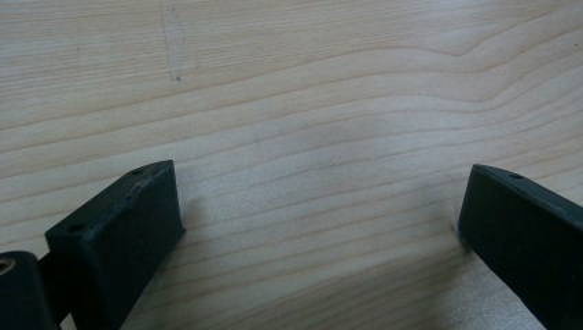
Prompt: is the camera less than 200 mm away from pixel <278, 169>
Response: Yes

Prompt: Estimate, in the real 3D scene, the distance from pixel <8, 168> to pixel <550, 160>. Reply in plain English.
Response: Close to 201 mm.

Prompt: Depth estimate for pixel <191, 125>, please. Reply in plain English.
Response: It's about 116 mm away.

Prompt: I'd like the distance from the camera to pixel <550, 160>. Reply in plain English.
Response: 112 mm.

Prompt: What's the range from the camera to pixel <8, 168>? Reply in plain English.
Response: Pixel <8, 168> sits about 108 mm away.

